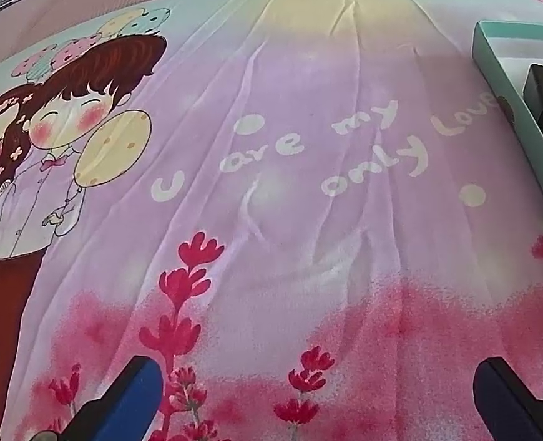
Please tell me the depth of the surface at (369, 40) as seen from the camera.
25.6 cm

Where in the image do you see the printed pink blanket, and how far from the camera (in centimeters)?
(317, 211), 18.6 cm

